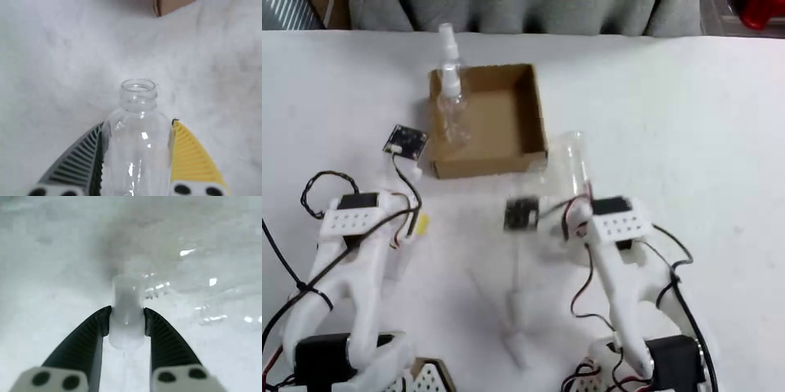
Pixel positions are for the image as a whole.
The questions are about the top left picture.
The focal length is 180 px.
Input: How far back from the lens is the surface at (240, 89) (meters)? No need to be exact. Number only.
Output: 0.14
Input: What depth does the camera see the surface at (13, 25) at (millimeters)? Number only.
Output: 158
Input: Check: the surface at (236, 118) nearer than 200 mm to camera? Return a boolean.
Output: True
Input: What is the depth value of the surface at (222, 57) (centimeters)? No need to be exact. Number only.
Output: 14
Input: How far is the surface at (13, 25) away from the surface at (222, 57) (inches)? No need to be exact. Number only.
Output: 7
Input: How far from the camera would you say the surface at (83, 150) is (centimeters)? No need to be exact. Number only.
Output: 11
